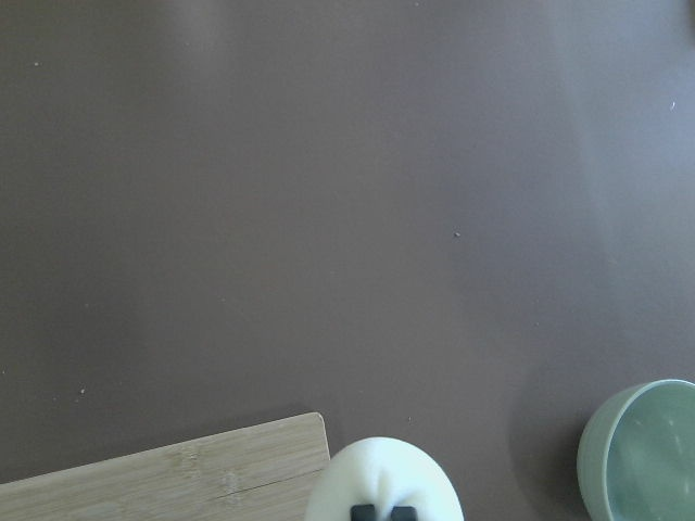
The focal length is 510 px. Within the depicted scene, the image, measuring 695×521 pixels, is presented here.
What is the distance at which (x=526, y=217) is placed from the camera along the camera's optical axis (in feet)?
1.37

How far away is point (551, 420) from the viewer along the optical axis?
393mm

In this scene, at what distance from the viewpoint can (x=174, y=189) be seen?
0.34m

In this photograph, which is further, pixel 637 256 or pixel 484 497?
pixel 637 256

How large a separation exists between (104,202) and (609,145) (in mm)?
422

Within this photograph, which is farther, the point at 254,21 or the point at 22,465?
the point at 254,21

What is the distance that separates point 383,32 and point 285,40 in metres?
0.08

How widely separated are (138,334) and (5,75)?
7.39 inches

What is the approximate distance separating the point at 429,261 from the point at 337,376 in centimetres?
11.2

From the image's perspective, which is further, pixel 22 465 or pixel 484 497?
pixel 484 497

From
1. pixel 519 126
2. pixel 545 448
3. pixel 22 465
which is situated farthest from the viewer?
pixel 519 126

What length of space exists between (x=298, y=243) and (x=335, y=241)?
27 mm

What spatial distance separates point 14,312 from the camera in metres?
0.30

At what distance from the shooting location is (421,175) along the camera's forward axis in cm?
39.7

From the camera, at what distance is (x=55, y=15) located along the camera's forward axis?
0.34 metres

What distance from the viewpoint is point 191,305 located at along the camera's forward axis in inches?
13.06

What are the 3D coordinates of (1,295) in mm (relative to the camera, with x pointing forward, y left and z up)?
(301, 207, -19)

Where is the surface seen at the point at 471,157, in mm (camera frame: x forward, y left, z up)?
(413, -101, 86)

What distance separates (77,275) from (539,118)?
382 mm

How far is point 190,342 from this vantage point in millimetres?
328

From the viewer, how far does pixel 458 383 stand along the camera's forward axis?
0.38 m

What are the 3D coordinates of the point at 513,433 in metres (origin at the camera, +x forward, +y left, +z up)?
(0.382, -0.125, -0.129)

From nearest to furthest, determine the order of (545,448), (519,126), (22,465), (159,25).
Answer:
(22,465)
(159,25)
(545,448)
(519,126)
